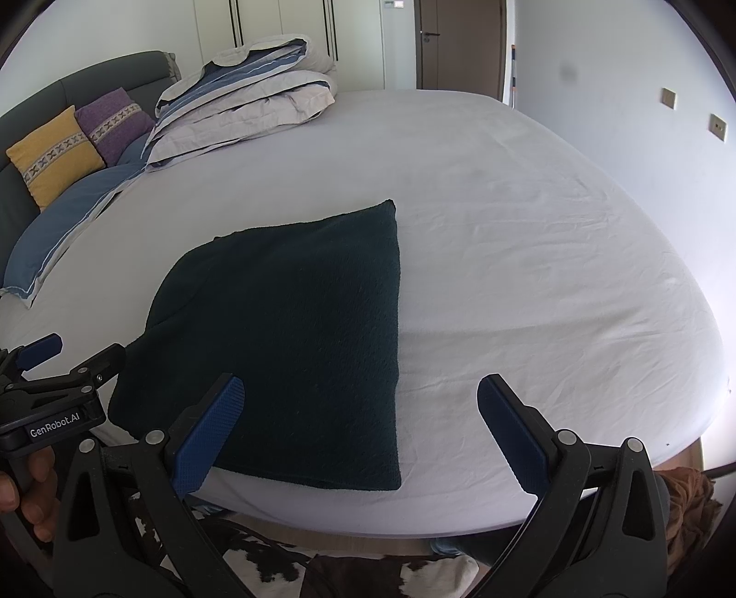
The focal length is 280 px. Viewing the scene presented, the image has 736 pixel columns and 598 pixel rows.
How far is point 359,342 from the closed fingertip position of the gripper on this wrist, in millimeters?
104

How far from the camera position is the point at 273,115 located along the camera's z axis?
0.700 meters

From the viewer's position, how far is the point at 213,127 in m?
0.690

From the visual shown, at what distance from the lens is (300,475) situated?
0.172 metres

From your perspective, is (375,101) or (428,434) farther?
(375,101)

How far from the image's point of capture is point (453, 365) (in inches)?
10.22

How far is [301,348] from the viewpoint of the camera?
0.752 ft

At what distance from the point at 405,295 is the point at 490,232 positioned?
0.187 m

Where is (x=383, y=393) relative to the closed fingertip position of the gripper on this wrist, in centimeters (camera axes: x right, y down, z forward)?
(1.1, 3.6, 8.3)

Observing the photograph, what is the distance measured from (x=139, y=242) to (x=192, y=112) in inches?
23.40

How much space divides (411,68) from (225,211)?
8.751 ft

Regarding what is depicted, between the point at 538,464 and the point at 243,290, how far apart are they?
0.278 m

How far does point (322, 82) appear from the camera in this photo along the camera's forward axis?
2.437ft

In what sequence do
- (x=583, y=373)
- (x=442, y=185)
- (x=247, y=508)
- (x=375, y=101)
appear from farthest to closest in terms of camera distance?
(x=375, y=101)
(x=442, y=185)
(x=583, y=373)
(x=247, y=508)

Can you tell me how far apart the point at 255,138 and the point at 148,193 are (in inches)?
14.03

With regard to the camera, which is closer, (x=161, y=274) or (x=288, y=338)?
(x=288, y=338)

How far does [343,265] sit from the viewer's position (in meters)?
0.279

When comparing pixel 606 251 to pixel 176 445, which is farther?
pixel 606 251

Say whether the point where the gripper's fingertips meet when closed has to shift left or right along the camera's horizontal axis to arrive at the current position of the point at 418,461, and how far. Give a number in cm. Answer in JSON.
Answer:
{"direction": "right", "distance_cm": 4.0}

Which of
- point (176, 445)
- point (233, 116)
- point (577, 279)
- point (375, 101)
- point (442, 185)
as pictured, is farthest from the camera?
point (375, 101)

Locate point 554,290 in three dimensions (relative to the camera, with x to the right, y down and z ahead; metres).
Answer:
(0.243, -0.012, 0.312)

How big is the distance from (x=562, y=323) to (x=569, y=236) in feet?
0.650

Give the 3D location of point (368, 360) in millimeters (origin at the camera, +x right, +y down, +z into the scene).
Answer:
(1, 49, 224)

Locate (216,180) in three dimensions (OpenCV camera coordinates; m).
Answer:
(-0.348, -0.274, 0.549)

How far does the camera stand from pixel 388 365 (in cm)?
22.7

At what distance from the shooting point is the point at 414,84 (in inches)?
85.42

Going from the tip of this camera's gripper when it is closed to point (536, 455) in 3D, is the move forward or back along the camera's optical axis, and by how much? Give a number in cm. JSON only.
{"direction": "back", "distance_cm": 6.5}
